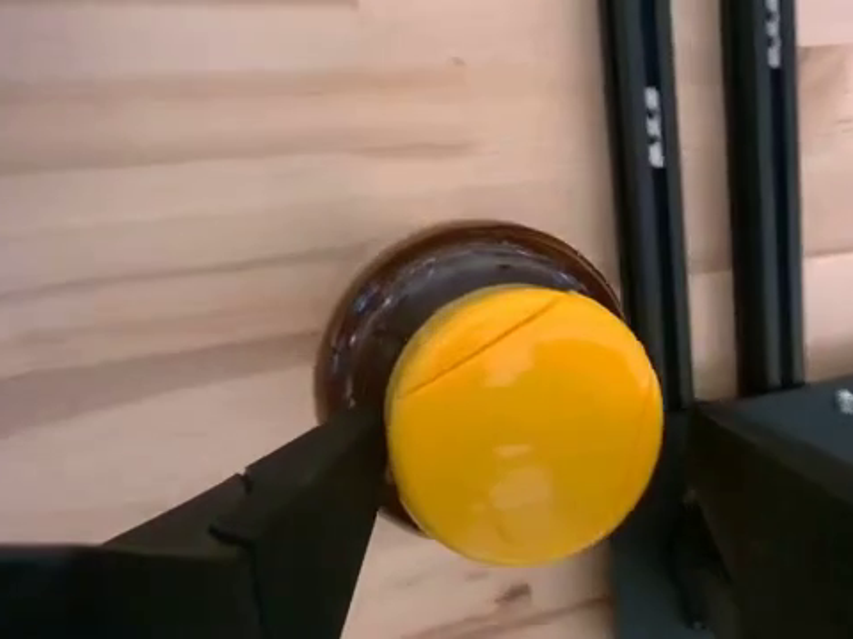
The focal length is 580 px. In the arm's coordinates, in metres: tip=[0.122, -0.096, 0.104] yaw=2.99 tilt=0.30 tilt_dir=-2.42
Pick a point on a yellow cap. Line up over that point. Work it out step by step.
Yellow cap: pixel (525, 398)
Going straight down, the gripper lands at: (543, 419)
Error right in the image ≈ -0.007 m
Error up in the image ≈ 0.008 m
Image right, in the arm's axes = (cos(yaw), sin(yaw)) = (cos(2.99), sin(2.99)) = (-0.989, 0.151)
Image up, in the arm's axes = (-sin(yaw), cos(yaw)) = (-0.151, -0.989)
Move = error right · image right + error up · image up = -0.007 · (-0.989, 0.151) + 0.008 · (-0.151, -0.989) = (0.006, -0.009) m
Target = tip + move = (0.122, -0.096) + (0.006, -0.009) = (0.128, -0.105) m
Distance to move = √(0.006² + (-0.009)²) = 0.011 m
Already lined up (within 0.02 m)? 0.011 < 0.02, so yes
